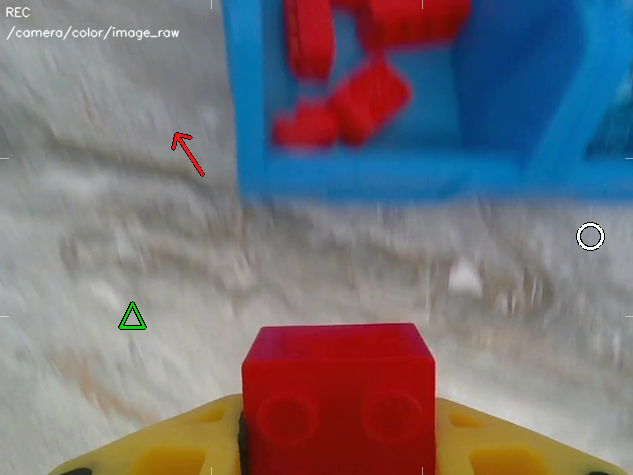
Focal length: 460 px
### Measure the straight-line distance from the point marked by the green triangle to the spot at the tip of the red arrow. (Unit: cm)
10.5 cm

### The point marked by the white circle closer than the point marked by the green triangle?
no

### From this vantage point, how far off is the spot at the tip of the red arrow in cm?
26.7 cm

